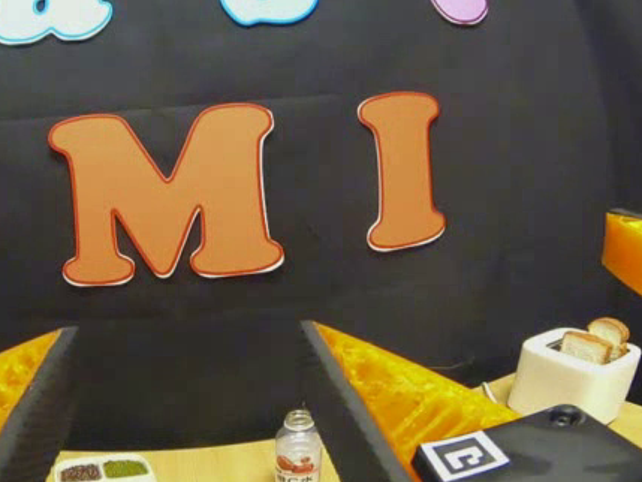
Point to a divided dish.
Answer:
(105,476)

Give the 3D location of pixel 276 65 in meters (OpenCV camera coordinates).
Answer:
(-0.063, -0.315, 0.713)

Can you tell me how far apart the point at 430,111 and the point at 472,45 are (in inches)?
6.75

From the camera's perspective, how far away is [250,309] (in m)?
0.786

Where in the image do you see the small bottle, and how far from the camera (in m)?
(297, 455), 0.587 m

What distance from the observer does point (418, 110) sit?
0.739 m

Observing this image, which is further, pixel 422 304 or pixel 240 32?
pixel 422 304

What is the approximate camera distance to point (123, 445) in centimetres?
81.4

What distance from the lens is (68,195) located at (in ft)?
2.266

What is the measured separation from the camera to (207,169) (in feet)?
2.368

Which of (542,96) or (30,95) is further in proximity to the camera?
(542,96)

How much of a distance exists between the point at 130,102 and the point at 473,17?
24.72 inches

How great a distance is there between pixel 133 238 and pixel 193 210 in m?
0.111

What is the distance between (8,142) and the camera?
0.650m

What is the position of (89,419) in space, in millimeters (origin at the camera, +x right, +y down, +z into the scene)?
(-397, 413, 785)

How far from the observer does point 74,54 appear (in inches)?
25.71

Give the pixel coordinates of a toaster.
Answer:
(572, 368)

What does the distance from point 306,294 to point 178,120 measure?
380mm

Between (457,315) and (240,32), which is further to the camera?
(457,315)

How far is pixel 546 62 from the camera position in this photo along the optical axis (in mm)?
797
